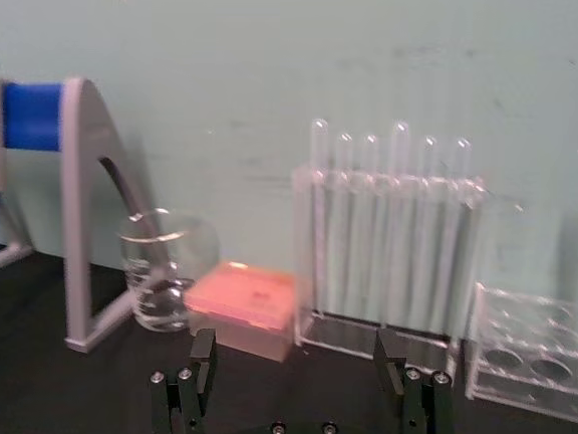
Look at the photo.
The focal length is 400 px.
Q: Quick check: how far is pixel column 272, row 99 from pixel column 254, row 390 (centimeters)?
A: 28.1
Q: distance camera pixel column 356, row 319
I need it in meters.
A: 0.454
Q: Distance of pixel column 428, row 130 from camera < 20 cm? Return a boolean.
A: false
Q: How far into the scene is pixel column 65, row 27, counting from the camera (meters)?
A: 0.465
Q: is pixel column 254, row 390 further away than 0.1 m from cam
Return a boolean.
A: true
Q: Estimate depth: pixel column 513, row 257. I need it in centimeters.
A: 37.3
